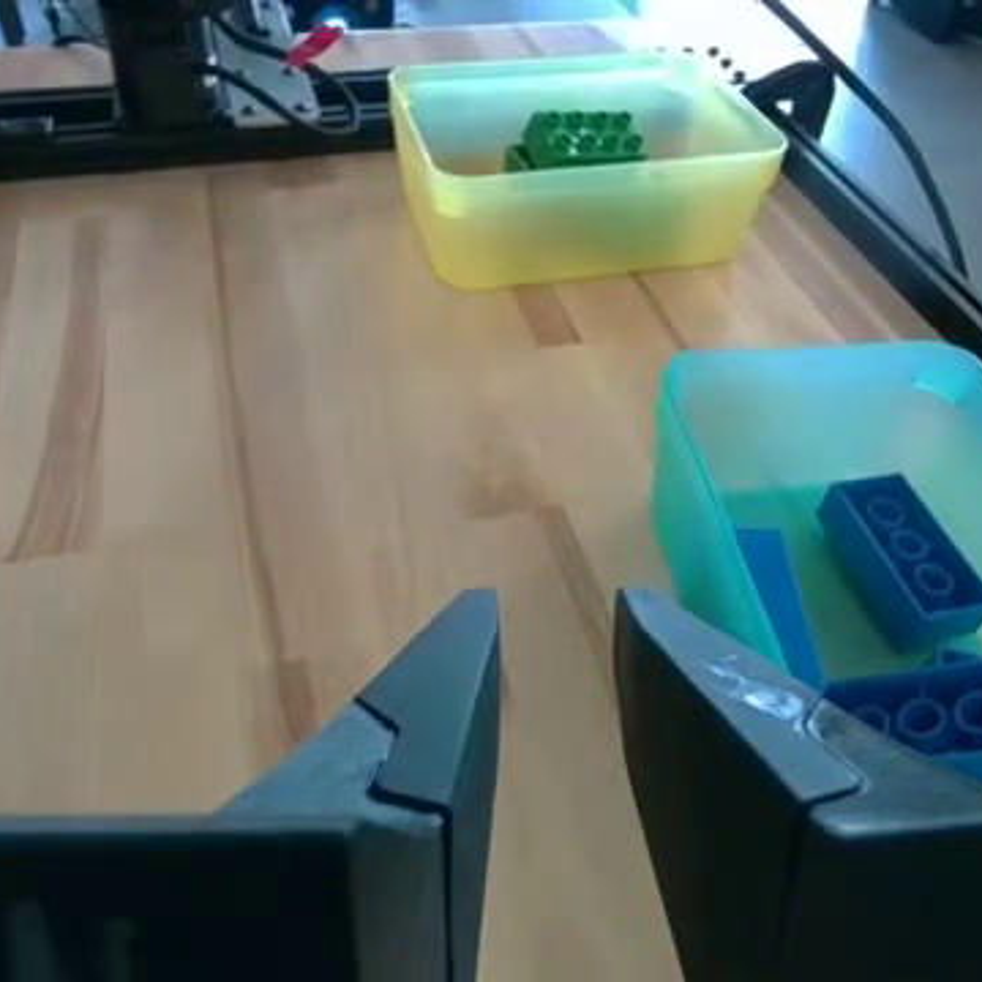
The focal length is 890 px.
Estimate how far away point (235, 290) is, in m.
0.441
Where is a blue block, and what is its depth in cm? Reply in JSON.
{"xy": [928, 601], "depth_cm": 30.8}
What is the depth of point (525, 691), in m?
0.299
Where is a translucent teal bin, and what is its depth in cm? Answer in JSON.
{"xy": [784, 421], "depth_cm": 34.5}
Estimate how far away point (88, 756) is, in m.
0.273
